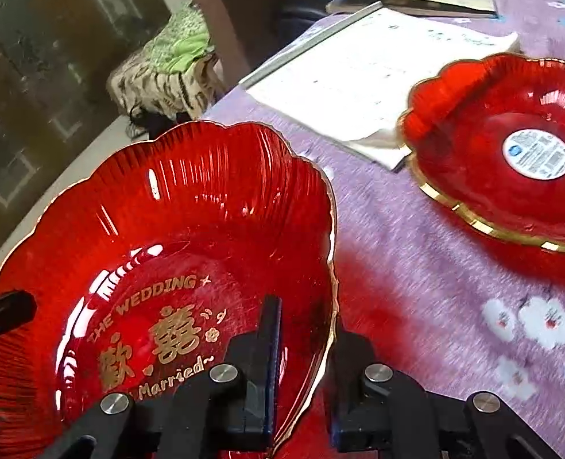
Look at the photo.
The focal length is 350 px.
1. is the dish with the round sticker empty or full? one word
Empty
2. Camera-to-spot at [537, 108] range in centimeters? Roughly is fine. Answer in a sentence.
The camera is separated from the spot at [537, 108] by 18cm.
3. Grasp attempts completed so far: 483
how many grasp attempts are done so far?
483 grasp attempts have been completed so far.
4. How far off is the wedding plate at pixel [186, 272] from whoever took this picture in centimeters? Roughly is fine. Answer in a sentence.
In camera coordinates, the wedding plate at pixel [186, 272] has a depth of 17cm.
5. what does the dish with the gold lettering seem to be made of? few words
Translucent plastic or glass
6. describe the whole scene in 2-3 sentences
Two shiny red dishes with scalloped gold rims are on view over a purple cloth with white flowers, the nearer one tilted up at the black gripper and printed with gold wedding lettering. The other dish has a round white and blue sticker, and some white paper lies near it. Patterned fabric and a green cloth are visible in the background.
